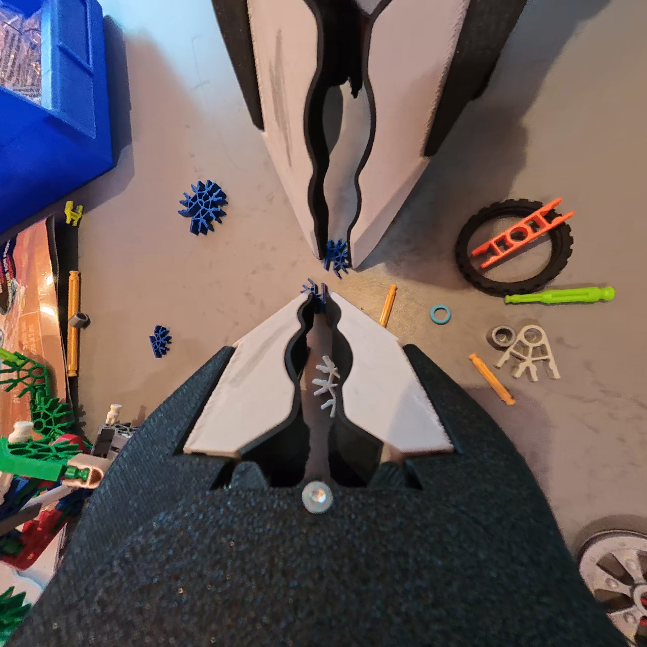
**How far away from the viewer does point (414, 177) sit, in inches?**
4.0 inches

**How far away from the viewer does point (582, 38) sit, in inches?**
5.2 inches

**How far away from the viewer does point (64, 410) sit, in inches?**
7.8 inches

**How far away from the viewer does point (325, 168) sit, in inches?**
4.8 inches

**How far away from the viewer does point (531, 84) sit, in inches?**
5.3 inches

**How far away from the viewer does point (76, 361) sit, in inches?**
8.3 inches

